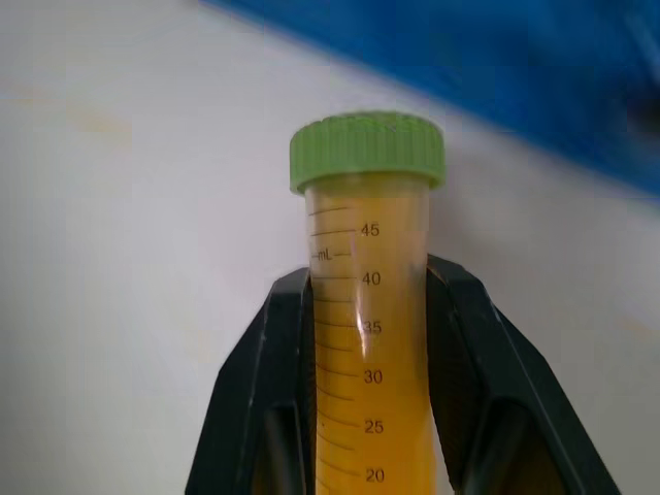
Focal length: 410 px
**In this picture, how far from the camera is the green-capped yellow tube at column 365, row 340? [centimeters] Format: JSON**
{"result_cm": 8.0}

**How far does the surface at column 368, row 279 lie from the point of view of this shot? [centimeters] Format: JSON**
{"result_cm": 8.0}

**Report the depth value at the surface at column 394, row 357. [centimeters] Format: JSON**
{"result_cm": 8.0}

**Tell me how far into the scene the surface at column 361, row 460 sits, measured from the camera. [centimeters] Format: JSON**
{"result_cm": 8.1}

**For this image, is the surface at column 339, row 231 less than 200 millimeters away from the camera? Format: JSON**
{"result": true}

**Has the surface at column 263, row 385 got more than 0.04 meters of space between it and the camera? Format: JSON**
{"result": true}

